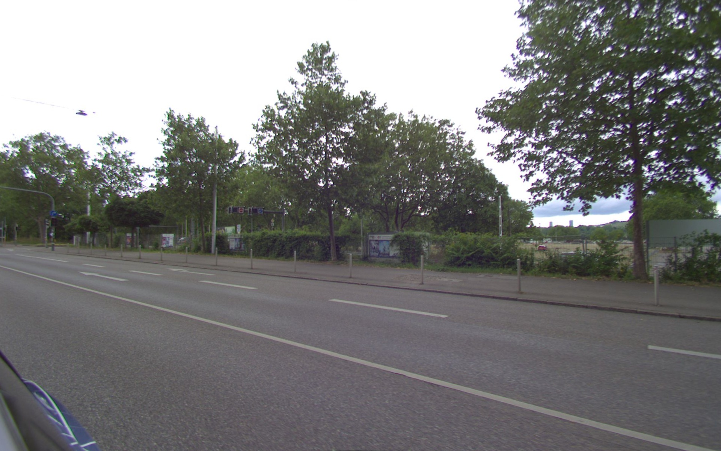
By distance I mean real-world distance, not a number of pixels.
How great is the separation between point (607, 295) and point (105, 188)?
143 feet

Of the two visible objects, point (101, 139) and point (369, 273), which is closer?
point (369, 273)

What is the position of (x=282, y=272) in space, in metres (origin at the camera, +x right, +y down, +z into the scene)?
(-3.14, 2.04, 16.34)

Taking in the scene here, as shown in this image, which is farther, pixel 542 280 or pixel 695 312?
pixel 542 280

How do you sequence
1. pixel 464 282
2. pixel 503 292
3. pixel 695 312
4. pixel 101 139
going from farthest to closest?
1. pixel 101 139
2. pixel 464 282
3. pixel 503 292
4. pixel 695 312

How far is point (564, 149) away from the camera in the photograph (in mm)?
13848

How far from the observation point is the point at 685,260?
476 inches

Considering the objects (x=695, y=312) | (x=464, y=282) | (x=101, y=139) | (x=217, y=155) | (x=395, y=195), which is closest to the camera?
(x=695, y=312)

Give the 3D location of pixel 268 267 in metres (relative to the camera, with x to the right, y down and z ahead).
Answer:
(-4.27, 2.07, 18.59)

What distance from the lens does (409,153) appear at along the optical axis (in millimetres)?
38609

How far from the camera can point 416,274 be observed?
14.5m

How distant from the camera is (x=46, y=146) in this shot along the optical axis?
55.8m

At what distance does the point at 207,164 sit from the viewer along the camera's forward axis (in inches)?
990

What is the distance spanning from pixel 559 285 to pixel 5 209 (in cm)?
9556

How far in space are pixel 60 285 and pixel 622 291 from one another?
16.5m

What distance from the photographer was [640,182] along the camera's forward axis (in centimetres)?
1284

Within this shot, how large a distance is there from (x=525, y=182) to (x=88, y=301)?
1443 centimetres

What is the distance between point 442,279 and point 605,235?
6186 mm

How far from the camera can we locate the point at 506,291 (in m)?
10.6

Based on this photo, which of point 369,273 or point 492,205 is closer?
point 369,273

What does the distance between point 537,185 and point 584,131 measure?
2.50m

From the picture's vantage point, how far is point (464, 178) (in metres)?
33.5

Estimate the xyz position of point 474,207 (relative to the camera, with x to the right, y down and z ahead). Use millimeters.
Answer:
(10249, -1419, 32187)
